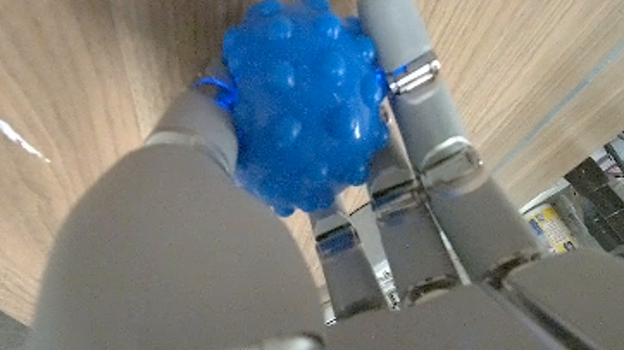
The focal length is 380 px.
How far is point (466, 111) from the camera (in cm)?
27.2
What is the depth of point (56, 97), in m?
0.133
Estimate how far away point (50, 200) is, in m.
0.174
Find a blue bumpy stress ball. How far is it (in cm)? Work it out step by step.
Position in the image: (299, 50)
Edge pixels: (231, 111), (383, 93)
Apparent size = √((383 - 231)² + (111 - 93)²) = 153 px
Physical size ≈ 4.3 cm
Depth = focal length · physical size / apparent size = 380 · 4.3 / 153 = 10.7 cm
